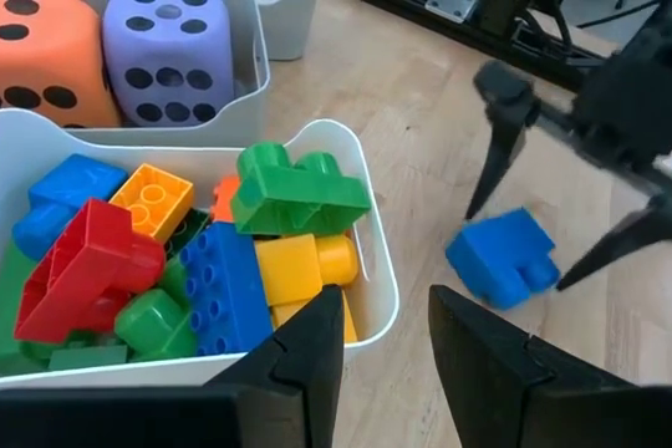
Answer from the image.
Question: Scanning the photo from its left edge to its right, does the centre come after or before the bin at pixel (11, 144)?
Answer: After.

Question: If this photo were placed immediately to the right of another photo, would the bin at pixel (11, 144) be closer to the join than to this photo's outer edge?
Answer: Yes.

